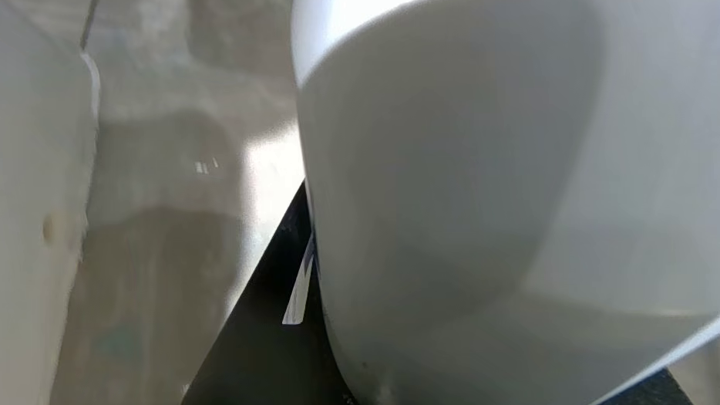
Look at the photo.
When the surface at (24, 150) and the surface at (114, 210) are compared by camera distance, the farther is the surface at (114, 210).
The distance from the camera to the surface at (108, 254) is 31 centimeters.
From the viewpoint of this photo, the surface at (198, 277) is 32 centimeters away.
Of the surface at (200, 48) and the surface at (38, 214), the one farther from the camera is the surface at (200, 48).
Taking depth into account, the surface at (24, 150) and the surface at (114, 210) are 7 centimeters apart.
